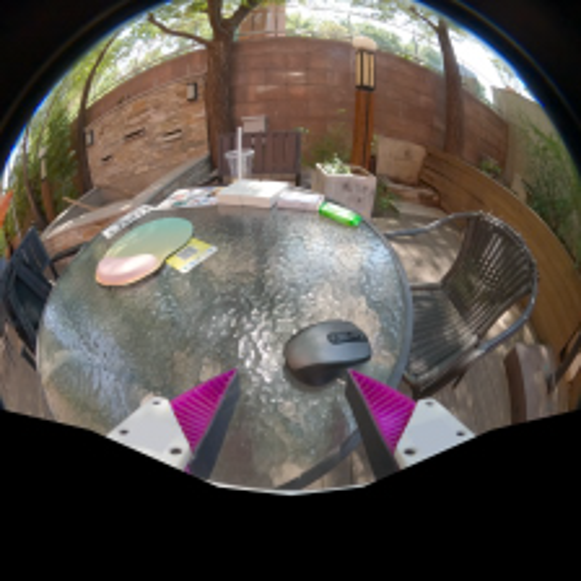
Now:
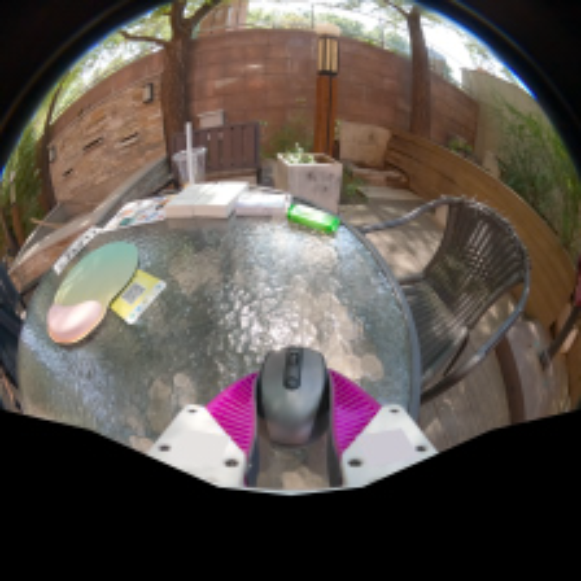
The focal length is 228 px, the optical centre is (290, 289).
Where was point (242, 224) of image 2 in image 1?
[282, 215]
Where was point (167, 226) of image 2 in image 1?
[217, 211]
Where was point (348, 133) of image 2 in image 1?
[385, 148]
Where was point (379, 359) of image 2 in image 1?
[378, 314]
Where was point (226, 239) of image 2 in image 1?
[268, 226]
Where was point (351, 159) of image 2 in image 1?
[387, 174]
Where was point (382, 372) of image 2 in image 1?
[379, 323]
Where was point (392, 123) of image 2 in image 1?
[428, 141]
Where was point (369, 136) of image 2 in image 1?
[405, 152]
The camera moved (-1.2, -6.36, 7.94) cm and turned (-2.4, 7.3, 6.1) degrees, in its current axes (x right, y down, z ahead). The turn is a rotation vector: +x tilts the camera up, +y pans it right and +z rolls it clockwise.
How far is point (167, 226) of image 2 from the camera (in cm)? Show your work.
In image 1: (217, 211)
Lens distortion: too large to triangulate
Estimated depth ≈ 39.3 cm
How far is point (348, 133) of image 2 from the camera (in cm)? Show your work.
In image 1: (385, 148)
Lens distortion: too large to triangulate
Estimated depth ≈ 263.1 cm
